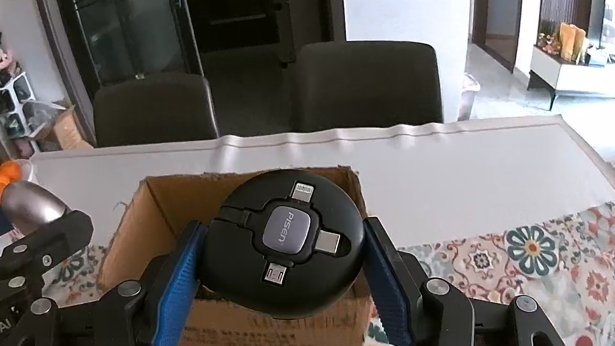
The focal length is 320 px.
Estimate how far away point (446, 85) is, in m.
1.444
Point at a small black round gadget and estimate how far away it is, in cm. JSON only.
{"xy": [283, 243], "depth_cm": 9.4}
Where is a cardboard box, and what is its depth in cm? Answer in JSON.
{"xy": [165, 203], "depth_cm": 35.7}
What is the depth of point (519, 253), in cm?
33.2
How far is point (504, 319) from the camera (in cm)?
6.0
